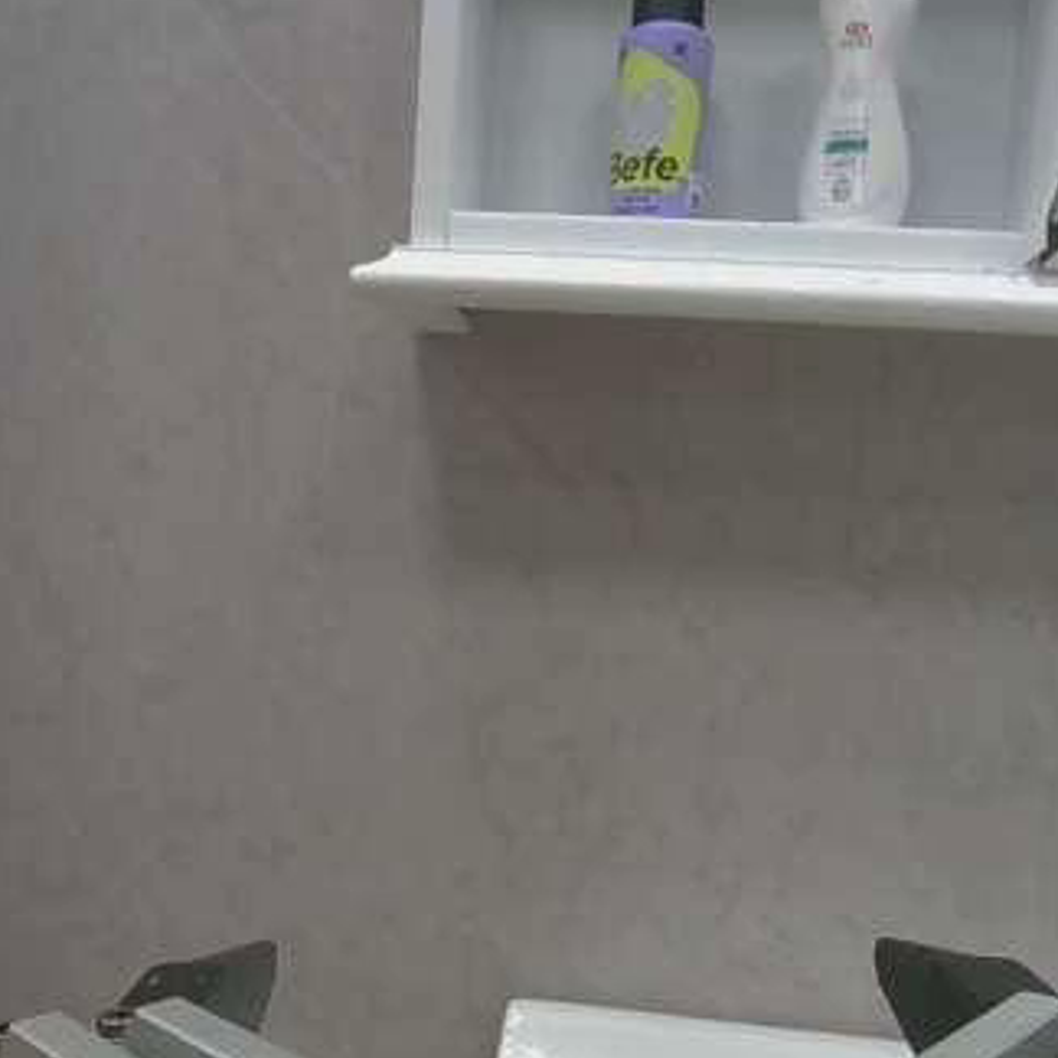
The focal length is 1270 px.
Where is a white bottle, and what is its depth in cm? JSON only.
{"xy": [857, 161], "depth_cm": 54.9}
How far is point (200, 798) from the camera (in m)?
0.709
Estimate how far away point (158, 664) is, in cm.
70.3
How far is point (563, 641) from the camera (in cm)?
67.1
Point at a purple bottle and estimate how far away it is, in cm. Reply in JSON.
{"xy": [661, 89], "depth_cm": 56.1}
